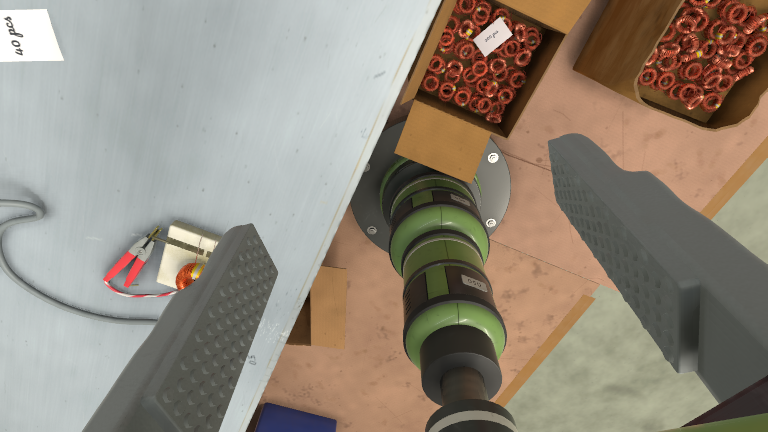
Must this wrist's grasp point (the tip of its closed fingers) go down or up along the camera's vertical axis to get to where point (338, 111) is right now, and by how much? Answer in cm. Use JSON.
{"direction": "up", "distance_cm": 9.2}

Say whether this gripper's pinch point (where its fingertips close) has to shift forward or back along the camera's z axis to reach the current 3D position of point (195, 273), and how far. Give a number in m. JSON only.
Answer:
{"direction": "forward", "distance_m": 0.296}

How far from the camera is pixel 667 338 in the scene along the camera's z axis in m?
0.080

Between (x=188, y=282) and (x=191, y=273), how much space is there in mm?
22

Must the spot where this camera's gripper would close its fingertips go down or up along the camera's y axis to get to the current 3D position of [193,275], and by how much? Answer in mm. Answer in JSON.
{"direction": "down", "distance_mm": 61}

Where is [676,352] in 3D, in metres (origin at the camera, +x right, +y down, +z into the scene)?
(0.052, 0.024, 0.079)

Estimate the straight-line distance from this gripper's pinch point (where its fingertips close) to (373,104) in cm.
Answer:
26.6

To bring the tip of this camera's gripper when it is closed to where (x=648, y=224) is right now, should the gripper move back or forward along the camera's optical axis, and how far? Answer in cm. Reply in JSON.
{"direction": "back", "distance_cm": 6.1}

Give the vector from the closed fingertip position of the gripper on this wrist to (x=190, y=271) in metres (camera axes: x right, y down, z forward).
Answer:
(-0.199, 0.057, 0.297)

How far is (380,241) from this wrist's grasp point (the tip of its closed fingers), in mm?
1079

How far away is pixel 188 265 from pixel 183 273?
1.0 centimetres

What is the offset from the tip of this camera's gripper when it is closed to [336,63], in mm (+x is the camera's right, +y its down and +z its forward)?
(-46, -128, 232)

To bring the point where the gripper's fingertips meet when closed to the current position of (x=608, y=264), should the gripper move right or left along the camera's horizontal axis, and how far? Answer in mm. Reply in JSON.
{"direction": "right", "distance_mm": 46}

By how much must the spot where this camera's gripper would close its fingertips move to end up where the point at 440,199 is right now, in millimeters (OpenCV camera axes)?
(109, -32, 749)

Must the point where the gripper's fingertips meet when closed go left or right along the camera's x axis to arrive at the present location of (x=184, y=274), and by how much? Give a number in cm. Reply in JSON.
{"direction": "left", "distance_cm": 20.5}

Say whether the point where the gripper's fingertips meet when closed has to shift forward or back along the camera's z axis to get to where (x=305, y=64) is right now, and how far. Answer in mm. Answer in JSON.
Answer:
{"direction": "forward", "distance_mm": 232}

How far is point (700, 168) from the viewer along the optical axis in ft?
3.777

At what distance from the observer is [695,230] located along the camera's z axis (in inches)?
3.13

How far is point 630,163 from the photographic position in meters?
1.148

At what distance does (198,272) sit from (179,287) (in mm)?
28
